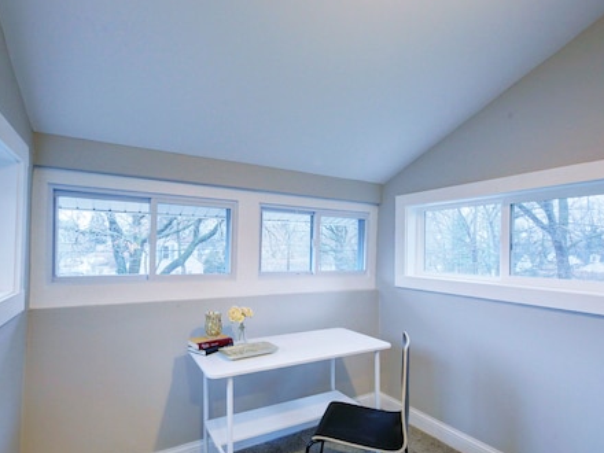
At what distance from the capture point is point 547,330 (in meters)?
2.04

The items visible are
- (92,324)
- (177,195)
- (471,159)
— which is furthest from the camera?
(471,159)

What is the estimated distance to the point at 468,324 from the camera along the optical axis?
7.78 ft

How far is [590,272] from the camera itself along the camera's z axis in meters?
2.01

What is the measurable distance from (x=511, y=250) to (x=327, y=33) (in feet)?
5.76

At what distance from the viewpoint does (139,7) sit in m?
1.28

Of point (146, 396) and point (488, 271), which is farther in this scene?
point (488, 271)

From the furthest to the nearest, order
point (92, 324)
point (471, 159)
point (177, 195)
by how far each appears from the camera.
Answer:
point (471, 159), point (177, 195), point (92, 324)

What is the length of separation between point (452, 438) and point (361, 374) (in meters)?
0.73

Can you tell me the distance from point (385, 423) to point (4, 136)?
2.18m

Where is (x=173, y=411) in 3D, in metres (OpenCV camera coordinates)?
(-0.81, 1.15, 1.89)

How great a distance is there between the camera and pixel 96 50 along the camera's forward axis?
1.35 metres

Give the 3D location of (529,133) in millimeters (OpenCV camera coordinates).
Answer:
(1285, -524, 2173)

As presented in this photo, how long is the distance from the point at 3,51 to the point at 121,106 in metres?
0.50

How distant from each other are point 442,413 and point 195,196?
2.33 m

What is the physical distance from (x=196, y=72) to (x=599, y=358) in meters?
2.46

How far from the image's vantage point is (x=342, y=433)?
164 centimetres

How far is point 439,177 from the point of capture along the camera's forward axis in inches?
103

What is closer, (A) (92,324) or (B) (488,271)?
(A) (92,324)

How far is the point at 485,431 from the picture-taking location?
2231 mm

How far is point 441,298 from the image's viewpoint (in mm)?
2537

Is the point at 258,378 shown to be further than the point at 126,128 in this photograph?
Yes

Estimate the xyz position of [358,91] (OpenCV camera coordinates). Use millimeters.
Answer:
(294, -751, 1986)
